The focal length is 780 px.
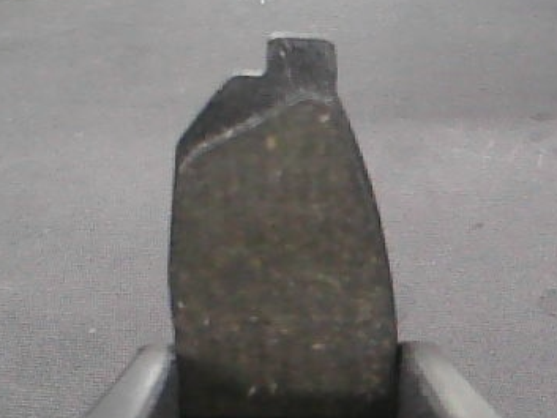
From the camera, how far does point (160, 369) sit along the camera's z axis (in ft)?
0.35

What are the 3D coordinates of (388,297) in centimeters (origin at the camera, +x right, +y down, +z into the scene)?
(1.7, 1.4, 12.0)

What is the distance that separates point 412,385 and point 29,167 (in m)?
0.56

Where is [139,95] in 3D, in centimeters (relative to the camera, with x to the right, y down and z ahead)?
(-12.5, -10.3, 70.6)

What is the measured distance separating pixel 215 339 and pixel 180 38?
71.1cm

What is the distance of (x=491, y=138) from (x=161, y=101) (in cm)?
28.7

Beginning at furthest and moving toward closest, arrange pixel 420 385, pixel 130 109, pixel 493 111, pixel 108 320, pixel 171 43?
pixel 171 43 > pixel 130 109 > pixel 493 111 > pixel 108 320 > pixel 420 385

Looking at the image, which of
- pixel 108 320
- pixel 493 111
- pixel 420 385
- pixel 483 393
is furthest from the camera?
pixel 493 111

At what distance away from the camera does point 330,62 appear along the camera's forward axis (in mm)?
130

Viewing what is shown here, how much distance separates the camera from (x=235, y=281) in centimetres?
11.9

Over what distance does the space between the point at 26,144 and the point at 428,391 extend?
0.60 metres

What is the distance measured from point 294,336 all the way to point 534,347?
340 millimetres

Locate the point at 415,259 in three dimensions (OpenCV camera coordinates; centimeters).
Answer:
(8.7, 3.2, 49.4)

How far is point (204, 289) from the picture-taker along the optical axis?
0.392 feet

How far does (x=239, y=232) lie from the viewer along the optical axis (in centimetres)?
11.8

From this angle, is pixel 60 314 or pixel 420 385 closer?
pixel 420 385

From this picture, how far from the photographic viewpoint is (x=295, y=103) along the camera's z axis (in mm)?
117

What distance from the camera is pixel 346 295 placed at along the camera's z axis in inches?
4.69

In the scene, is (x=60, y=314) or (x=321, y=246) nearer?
(x=321, y=246)

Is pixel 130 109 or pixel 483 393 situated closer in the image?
pixel 483 393

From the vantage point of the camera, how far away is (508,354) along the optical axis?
1.395ft

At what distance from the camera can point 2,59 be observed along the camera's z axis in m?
0.79

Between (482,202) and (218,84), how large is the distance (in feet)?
0.94
